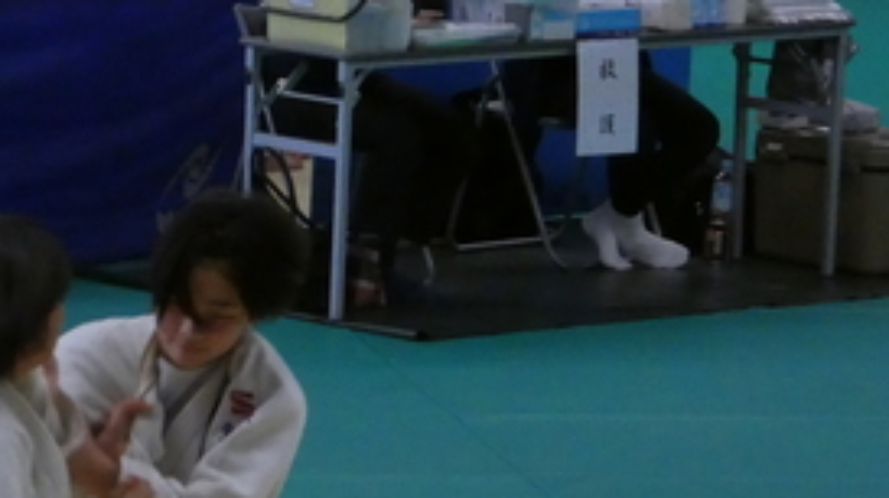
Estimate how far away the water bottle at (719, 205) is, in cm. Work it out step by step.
Edges: (722, 151), (716, 260)
Real size: about 30.0 cm
Size in the image = sqrt((722 - 716)^2 + (260 - 151)^2) = 109 px
Focal length: about 8800 px
Distance = focal length * real size / size in the image = 8800 * 30.0 / 109 = 2422.0 cm
